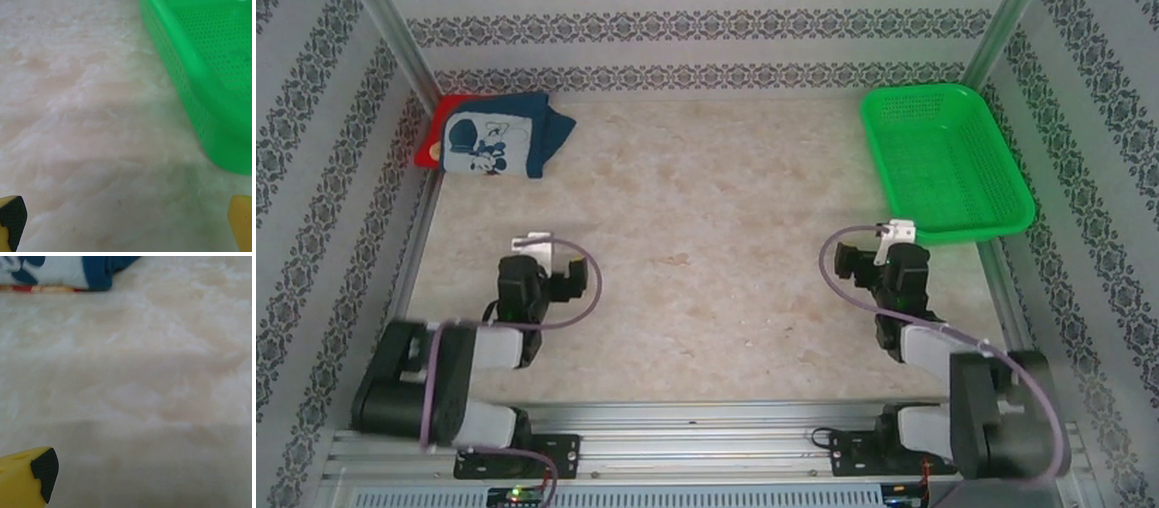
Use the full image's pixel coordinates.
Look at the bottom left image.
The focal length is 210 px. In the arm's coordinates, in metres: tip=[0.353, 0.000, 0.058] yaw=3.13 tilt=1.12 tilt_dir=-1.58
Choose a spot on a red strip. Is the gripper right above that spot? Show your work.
Red strip: pixel (24, 289)
Going straight down, the gripper lands at: (159, 482)
Error right in the image ≈ -0.178 m
Error up in the image ≈ 0.233 m
Image right, in the arm's axes = (cos(yaw), sin(yaw)) = (cos(3.13), sin(3.13)) = (-1.000, 0.012)
Image up, in the arm's axes = (-sin(yaw), cos(yaw)) = (-0.012, -1.000)
Move = error right · image right + error up · image up = -0.178 · (-1.000, 0.012) + 0.233 · (-0.012, -1.000) = (0.175, -0.235) m
Target = tip + move = (0.353, 0.000) + (0.175, -0.235) = (0.528, -0.235) m
Distance to move = √(0.175² + (-0.235)²) = 0.293 m
Lined up (within 0.02 m)? 0.293 ≥ 0.02, so no
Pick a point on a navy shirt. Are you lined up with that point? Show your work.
Navy shirt: pixel (101, 269)
Going straight down, the gripper lands at: (159, 482)
Error right in the image ≈ -0.067 m
Error up in the image ≈ 0.219 m
Image right, in the arm's axes = (cos(yaw), sin(yaw)) = (cos(3.13), sin(3.13)) = (-1.000, 0.012)
Image up, in the arm's axes = (-sin(yaw), cos(yaw)) = (-0.012, -1.000)
Move = error right · image right + error up · image up = -0.067 · (-1.000, 0.012) + 0.219 · (-0.012, -1.000) = (0.064, -0.220) m
Target = tip + move = (0.353, 0.000) + (0.064, -0.220) = (0.417, -0.220) m
Distance to move = √(0.064² + (-0.220)²) = 0.229 m
Lined up (within 0.02 m)? 0.229 ≥ 0.02, so no
